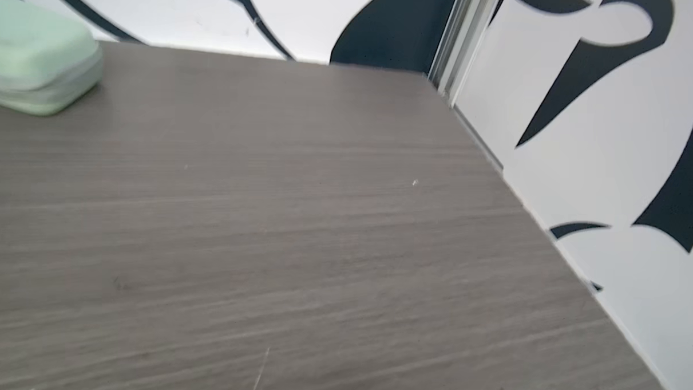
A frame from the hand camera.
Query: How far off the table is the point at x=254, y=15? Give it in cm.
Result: Roughly 3.0 centimetres.
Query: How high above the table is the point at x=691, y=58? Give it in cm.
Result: Roughly 13.4 centimetres.
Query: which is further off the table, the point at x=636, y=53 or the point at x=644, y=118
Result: The point at x=636, y=53.
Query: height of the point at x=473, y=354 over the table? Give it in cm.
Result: Roughly 0.0 centimetres.
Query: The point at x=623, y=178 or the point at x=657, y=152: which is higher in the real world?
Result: The point at x=657, y=152.
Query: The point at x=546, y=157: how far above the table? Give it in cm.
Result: Roughly 1.6 centimetres.
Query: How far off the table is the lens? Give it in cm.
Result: Roughly 17.6 centimetres.
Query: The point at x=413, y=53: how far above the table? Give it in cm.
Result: Roughly 1.8 centimetres.
